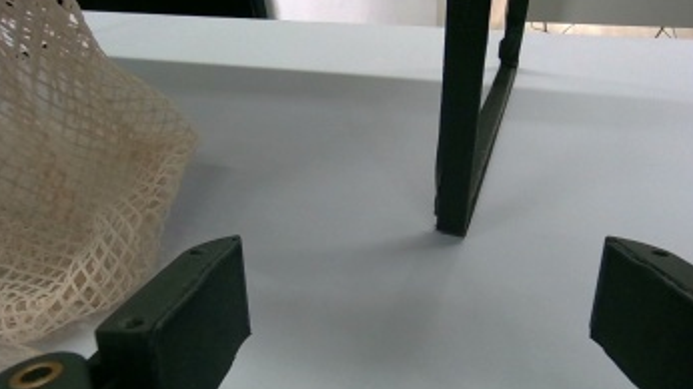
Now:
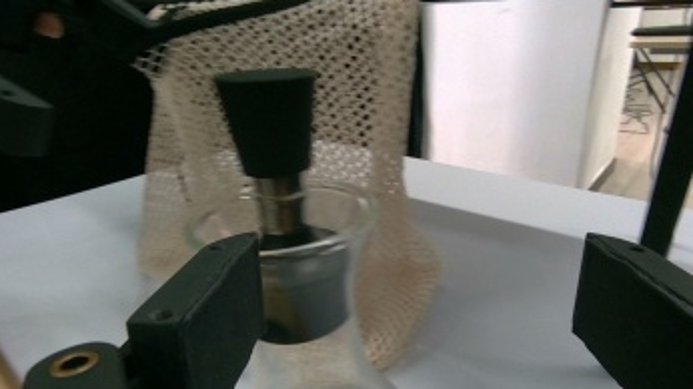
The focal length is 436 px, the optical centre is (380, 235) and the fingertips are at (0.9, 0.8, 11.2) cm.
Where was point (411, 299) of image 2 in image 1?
[147, 190]
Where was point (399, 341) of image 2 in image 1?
[129, 258]
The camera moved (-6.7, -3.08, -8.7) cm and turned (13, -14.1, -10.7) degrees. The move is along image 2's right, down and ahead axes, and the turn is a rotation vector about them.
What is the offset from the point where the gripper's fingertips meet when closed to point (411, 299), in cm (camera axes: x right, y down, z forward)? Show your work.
In image 1: (147, 190)
Lens distortion: small
With the camera's turn undone = (147, 190) rotated by (-13, 14.1, 10.7) degrees = (274, 260)
Shift in x = 274 − 411 = -137 px
Pixels from centre = 274 − 380 = -106 px
Depth = (focal length × move right − pixels from centre × move ahead) ÷ shift = (436 × (-6.7) − (-106) × (-8.7)) ÷ (-137) = (-2921.2 − 922.2) ÷ (-137) = -3843.4 ÷ (-137) = 28.1 cm
Right of the camera = (x − centre x) × depth ÷ focal length = (411 − 380) × 28.1 ÷ 436 = 2.0 cm
Down from the camera = (y − centre y) × depth ÷ focal length = (299 − 235) × 28.1 ÷ 436 = 4.1 cm
From the fingertips = (right, down, depth) − fingertips = (2.0, 4.1, 28.1) − (0.9, 0.8, 11.2) = (1.1, 3.3, 16.9) cm
Between the fingers? no
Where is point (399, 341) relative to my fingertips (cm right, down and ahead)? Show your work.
In image 1: (129, 258)
Lens distortion: small
With the camera's turn undone = (129, 258) rotated by (-13, 14.1, 10.7) degrees = (243, 318)
Shift in x = 243 − 399 = -156 px
Pixels from centre = 243 − 380 = -137 px
Depth = (focal length × move right − pixels from centre × move ahead) ÷ shift = (436 × (-6.7) − (-137) × (-8.7)) ÷ (-156) = (-2921.2 − 1191.9) ÷ (-156) = -4113.1 ÷ (-156) = 26.4 cm
Right of the camera = (x − centre x) × depth ÷ focal length = (399 − 380) × 26.4 ÷ 436 = 1.2 cm
Down from the camera = (y − centre y) × depth ÷ focal length = (341 − 235) × 26.4 ÷ 436 = 6.4 cm
From the fingertips = (right, down, depth) − fingertips = (1.2, 6.4, 26.4) − (0.9, 0.8, 11.2) = (0.3, 5.6, 15.2) cm
Between the fingers? no
